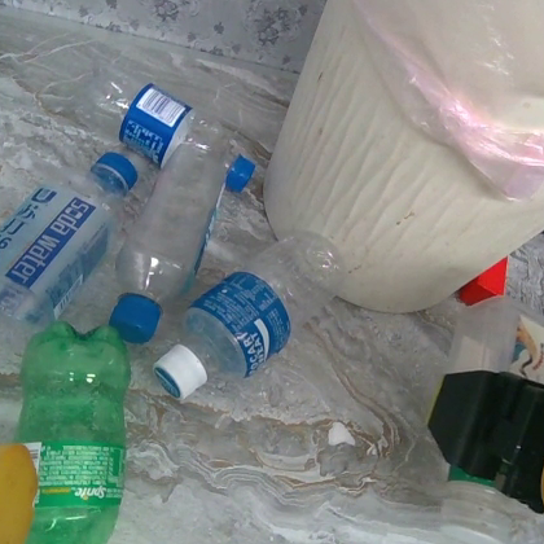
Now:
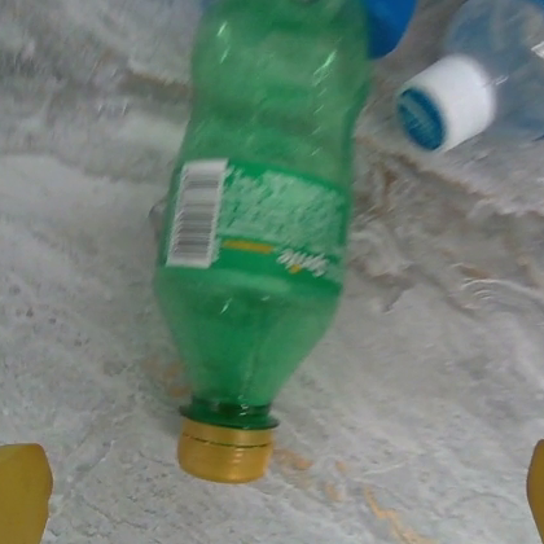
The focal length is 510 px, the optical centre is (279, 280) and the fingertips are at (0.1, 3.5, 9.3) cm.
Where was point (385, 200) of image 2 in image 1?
[159, 427]
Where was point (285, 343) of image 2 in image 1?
[89, 543]
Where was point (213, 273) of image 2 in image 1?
[39, 510]
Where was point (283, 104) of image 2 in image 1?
[74, 401]
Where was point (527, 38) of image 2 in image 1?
[217, 332]
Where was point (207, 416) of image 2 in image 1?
out of view
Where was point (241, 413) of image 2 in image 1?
out of view
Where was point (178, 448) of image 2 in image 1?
out of view
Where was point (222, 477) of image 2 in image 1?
out of view
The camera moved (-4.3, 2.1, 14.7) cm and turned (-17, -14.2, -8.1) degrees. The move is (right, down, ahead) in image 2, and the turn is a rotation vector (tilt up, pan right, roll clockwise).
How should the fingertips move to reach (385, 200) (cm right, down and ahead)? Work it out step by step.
In image 1: (159, 427)
Lens distortion: small
Without the rotation = (159, 427) rotated by (17, 14.2, 8.1) degrees = (282, 261)
Parallax in x = 282 - 385 = -103 px
Pixels from centre = 282 - 279 = 3 px
Depth = (focal length * move right - pixels from centre * move ahead) / parallax = (510 * (-4.3) - 3 * 14.7) / (-103) = (-2193 - 44.1) / (-103) = -2237.1 / (-103) = 21.7 cm
Right of the camera = (x - centre x) * depth / focal length = (385 - 279) * 21.7 / 510 = 4.5 cm
Down from the camera = (y - centre y) * depth / focal length = (200 - 280) * 21.7 / 510 = -3.4 cm
From the fingertips = (right, down, depth) - fingertips = (4.5, -3.4, 21.7) - (0.1, 3.5, 9.3) = (4.4, -6.9, 12.4) cm
Would the fingertips close on that exact spot? no
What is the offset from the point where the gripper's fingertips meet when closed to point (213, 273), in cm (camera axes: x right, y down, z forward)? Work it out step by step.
In image 1: (39, 510)
Lens distortion: too large to triangulate
Estimated depth: about 14.1 cm
Right of the camera = (x - centre x) * depth / focal length = (213 - 279) * 14.1 / 510 = -1.8 cm
Down from the camera = (y - centre y) * depth / focal length = (273 - 280) * 14.1 / 510 = -0.2 cm
From the fingertips = (right, down, depth) - fingertips = (-1.8, -0.2, 14.1) - (0.1, 3.5, 9.3) = (-1.9, -3.7, 4.8) cm
Would the fingertips close on that exact spot? no
